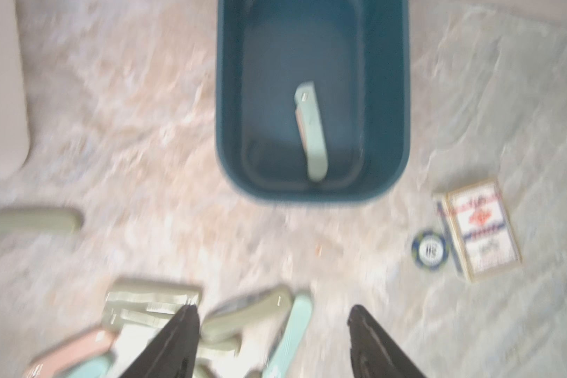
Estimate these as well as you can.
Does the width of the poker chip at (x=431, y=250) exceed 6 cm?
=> No.
